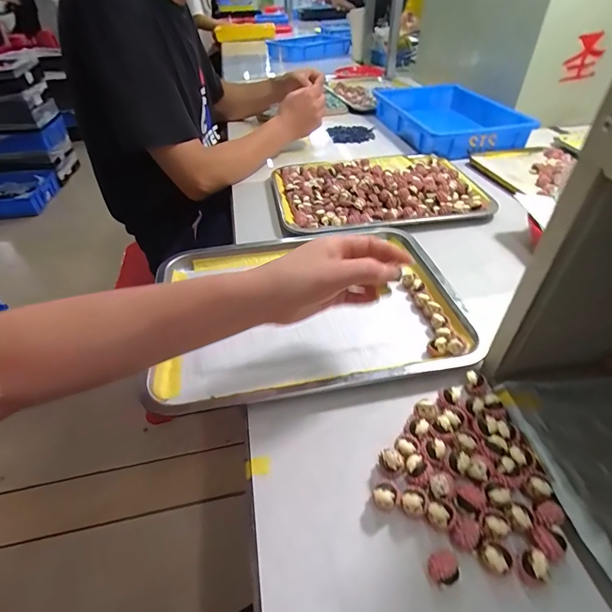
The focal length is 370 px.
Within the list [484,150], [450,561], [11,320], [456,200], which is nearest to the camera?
[450,561]

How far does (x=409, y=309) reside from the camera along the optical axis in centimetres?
43.9

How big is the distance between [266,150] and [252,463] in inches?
25.69

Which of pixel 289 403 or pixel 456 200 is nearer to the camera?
pixel 289 403

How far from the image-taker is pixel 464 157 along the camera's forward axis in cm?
80.9

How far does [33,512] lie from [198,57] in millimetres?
1354

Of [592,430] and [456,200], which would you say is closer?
[592,430]

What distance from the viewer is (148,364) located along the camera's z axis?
0.989 feet

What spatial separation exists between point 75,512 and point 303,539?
113.1 centimetres

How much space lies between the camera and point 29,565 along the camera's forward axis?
3.306 ft

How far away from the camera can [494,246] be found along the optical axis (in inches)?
21.61

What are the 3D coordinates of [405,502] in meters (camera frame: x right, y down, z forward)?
(0.072, 0.143, 0.266)

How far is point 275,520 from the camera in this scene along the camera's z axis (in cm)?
27.0

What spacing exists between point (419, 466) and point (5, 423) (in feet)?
4.871

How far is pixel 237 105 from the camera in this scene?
102.2cm

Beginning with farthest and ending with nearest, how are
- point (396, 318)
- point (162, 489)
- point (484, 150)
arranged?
point (162, 489) → point (484, 150) → point (396, 318)

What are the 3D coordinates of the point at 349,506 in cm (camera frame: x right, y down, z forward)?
(3.3, 15.2, 27.9)

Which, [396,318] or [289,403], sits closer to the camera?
[289,403]

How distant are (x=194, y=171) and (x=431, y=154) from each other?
480 millimetres

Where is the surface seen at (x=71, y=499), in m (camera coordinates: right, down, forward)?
(-0.698, 0.576, 1.088)

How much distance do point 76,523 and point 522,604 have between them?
121.7 cm

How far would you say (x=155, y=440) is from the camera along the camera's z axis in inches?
48.34

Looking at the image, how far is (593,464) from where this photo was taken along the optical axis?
0.284 meters
